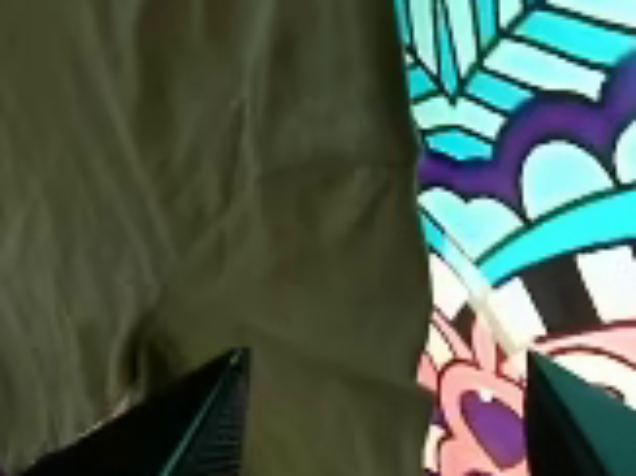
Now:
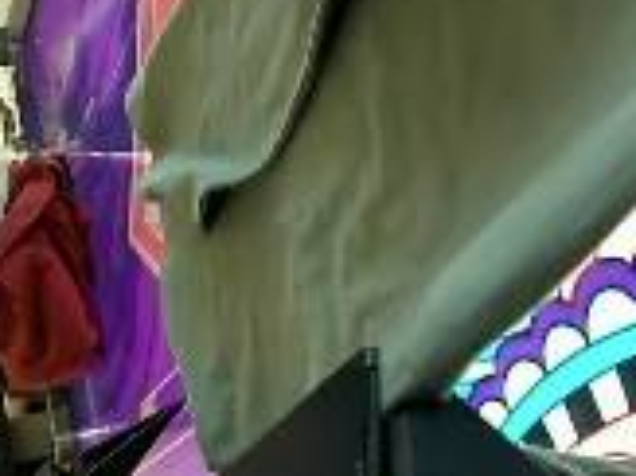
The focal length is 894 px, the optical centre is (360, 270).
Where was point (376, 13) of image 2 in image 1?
out of view
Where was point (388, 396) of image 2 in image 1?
on the gripper
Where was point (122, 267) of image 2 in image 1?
out of view
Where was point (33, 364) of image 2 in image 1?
out of view
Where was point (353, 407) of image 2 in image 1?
on the gripper
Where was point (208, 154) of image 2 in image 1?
out of view
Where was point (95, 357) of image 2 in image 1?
out of view
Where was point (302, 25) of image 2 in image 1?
out of view
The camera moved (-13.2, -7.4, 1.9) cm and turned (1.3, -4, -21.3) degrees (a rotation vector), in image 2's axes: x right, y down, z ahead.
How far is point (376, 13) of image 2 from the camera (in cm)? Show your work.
In image 1: out of view, so can't triangulate
Depth ~ 40.6 cm
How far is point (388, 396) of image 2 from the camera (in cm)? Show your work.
In image 1: it moves with the camera, so can't triangulate
Depth ~ 14.5 cm
